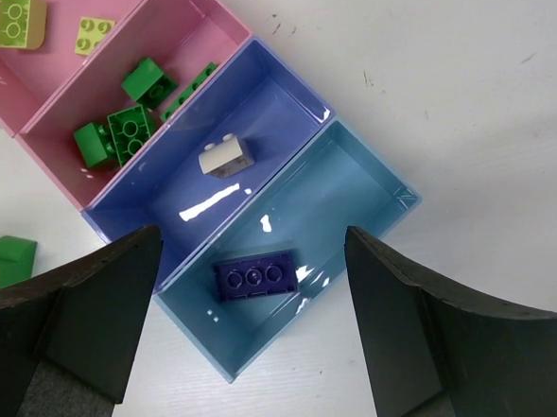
(1) To get to the pink tray located at 180,26 in this view, which way must the light blue tray located at 336,185 slide, left or right?
Solution: left
(2) Is the gripper located right or left of the dark green lego located at 147,85 in the camera view?
Solution: right
(3) Picture-wise, is the dark green lego located at 147,85 up or down from the light blue tray located at 336,185?
Solution: up
(4) Against the pink tray located at 180,26, is the light blue tray located at 336,185 down or up in the picture?
Solution: down
